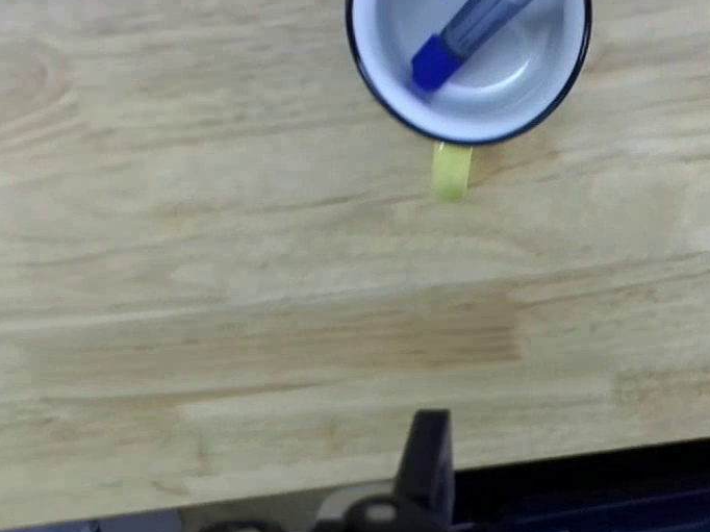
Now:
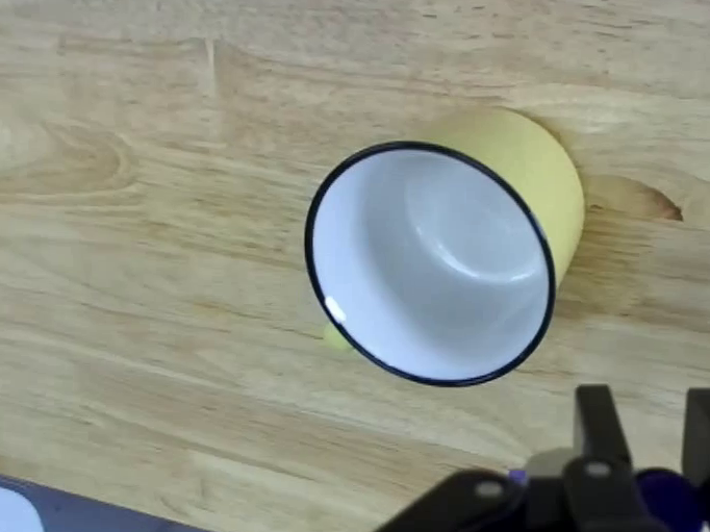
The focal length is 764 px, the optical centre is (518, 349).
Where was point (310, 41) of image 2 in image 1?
out of view
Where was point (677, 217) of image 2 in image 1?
out of view
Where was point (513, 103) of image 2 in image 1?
out of view
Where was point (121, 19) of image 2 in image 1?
out of view
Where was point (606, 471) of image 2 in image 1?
on the gripper
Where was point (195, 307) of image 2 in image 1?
[158, 220]
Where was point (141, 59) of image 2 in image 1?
out of view
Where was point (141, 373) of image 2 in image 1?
[106, 326]
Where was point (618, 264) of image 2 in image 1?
hidden
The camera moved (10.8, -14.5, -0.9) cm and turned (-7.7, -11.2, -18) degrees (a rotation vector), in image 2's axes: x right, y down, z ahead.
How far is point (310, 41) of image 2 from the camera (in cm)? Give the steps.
Match in image 1: out of view, so can't triangulate
Depth by eye ≈ 33.6 cm
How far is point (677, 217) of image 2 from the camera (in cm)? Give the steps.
Match in image 1: out of view, so can't triangulate
Depth by eye ≈ 32.9 cm
